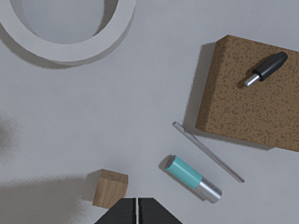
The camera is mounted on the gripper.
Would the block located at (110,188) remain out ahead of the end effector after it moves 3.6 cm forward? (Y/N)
Y
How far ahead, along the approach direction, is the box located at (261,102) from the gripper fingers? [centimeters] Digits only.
6.2
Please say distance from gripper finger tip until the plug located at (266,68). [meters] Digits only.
0.128
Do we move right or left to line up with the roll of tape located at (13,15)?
left
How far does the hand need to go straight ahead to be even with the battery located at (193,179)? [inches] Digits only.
2.8
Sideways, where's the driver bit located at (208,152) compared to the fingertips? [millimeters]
right by 61
